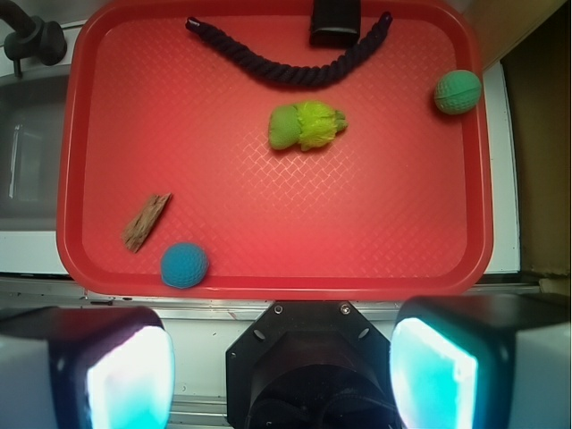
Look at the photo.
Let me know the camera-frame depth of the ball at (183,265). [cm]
Around 25.4 cm
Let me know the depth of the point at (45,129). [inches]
Around 12.0 in
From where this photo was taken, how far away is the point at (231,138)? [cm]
Around 29.2 cm
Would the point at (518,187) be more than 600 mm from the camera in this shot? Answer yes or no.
No
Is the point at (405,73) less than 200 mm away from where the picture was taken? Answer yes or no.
No
